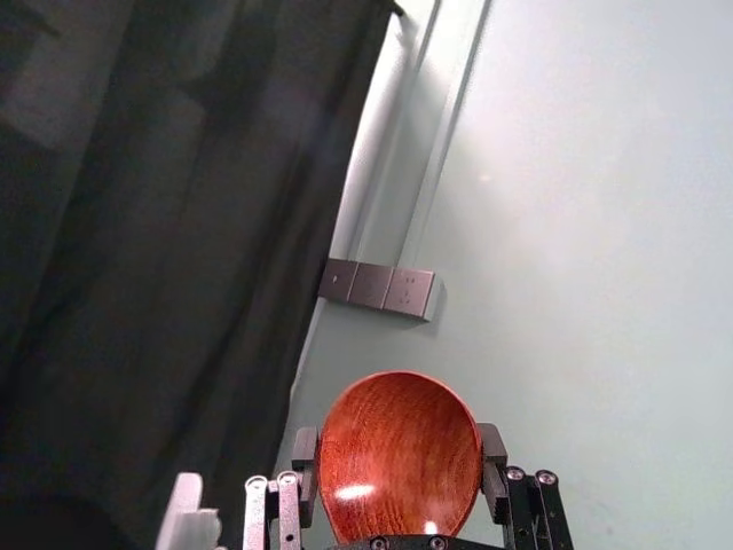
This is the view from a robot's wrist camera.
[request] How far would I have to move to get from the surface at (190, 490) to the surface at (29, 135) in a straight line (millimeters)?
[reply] 639 millimetres
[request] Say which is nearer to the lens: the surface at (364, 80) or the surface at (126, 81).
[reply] The surface at (126, 81)
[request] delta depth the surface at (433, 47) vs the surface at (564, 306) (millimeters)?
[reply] 291 millimetres
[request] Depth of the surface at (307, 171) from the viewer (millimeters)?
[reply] 967 millimetres
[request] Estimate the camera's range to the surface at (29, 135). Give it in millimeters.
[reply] 677 millimetres
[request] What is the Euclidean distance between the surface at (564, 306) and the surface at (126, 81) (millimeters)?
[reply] 811 millimetres
